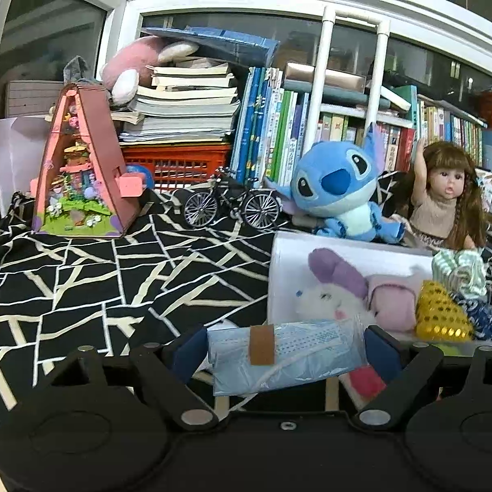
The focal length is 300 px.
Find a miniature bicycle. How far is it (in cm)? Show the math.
Pixel: (256, 208)
Edges: (186, 197), (278, 199)
Size in the image = √((278 − 186)² + (199 − 197)²) = 92 px
Real size ≈ 16.7 cm
Distance from the camera = focal length × real size ÷ size in the image = 300 × 16.7 ÷ 92 = 54.5 cm
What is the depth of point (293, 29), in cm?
64.4
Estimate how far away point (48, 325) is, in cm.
22.5
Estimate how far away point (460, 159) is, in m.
0.468
